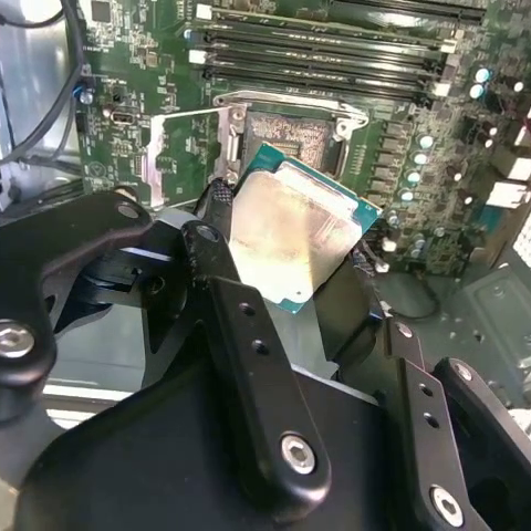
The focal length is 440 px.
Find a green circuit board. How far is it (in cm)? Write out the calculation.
Location: (163, 58)
Endpoints: (80, 137), (507, 137)
Apparent size = 507 - 80 = 427 px
Real size ~ 28.9 cm
Distance from the camera = focal length * real size / apparent size = 440 * 28.9 / 427 = 29.8 cm
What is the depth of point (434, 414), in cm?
8.6
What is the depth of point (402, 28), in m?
0.257
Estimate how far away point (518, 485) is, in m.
0.086
